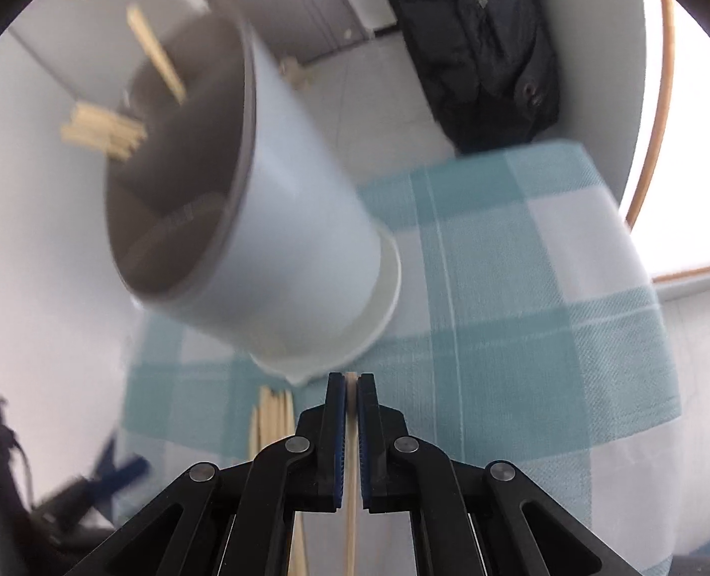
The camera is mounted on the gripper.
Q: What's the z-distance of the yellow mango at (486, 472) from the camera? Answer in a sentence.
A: This image doesn't seem to have a yellow mango in it.
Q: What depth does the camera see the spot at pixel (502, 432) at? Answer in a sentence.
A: The spot at pixel (502, 432) lies at roughly 121 mm from the camera.
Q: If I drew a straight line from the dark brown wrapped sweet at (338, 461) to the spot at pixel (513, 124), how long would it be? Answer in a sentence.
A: I don't see a dark brown wrapped sweet.
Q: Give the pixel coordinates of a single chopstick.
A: (351, 521)
